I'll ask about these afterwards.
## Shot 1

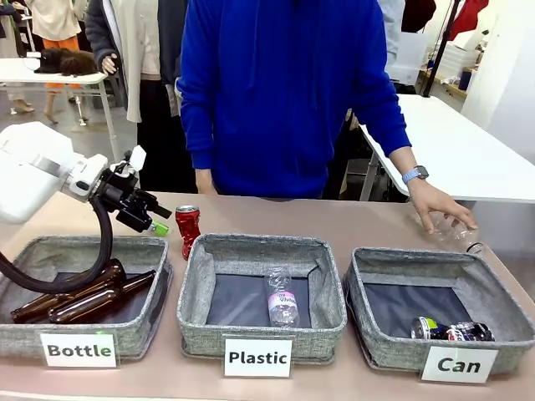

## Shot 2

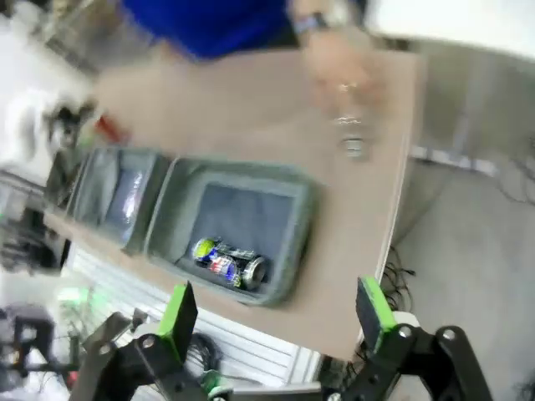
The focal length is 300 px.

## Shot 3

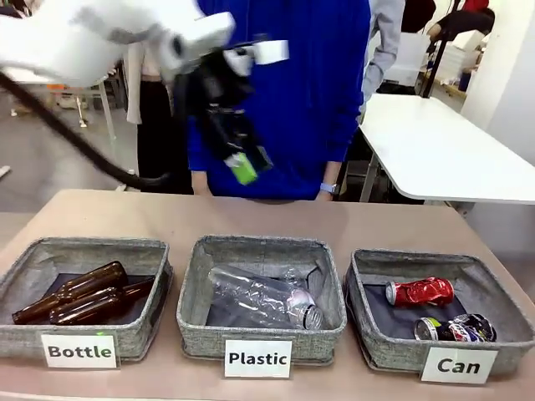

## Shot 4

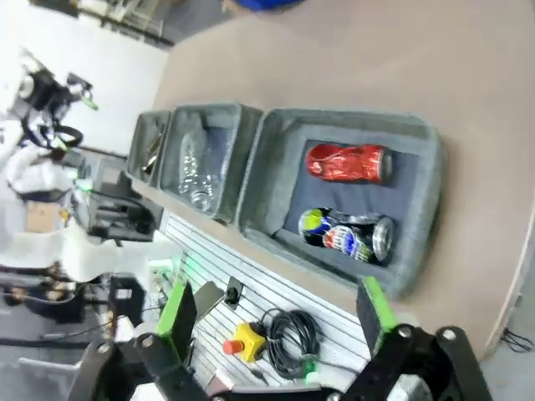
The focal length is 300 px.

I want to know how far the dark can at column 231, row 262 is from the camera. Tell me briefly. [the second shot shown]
Around 19.9in.
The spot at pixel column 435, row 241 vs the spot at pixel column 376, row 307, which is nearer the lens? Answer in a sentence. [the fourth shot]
I'd say the spot at pixel column 376, row 307.
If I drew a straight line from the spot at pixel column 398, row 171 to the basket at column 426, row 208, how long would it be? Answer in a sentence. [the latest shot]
I'd say 4.0in.
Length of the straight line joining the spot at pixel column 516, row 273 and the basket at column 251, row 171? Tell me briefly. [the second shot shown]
About 45.4in.
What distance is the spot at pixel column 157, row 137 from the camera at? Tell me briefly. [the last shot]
38.2in or so.
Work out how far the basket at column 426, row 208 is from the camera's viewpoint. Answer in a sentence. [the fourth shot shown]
I'd estimate 12.0in.
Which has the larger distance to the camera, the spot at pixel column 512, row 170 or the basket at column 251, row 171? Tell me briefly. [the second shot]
The spot at pixel column 512, row 170.
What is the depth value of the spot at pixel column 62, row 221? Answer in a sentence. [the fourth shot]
It's about 103.7in away.
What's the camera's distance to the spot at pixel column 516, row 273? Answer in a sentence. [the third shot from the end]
The camera is 36.1in from the spot at pixel column 516, row 273.
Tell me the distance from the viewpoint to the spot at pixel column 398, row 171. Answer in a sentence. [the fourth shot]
It's 15.5in away.
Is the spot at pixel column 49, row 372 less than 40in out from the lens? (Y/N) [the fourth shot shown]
N.
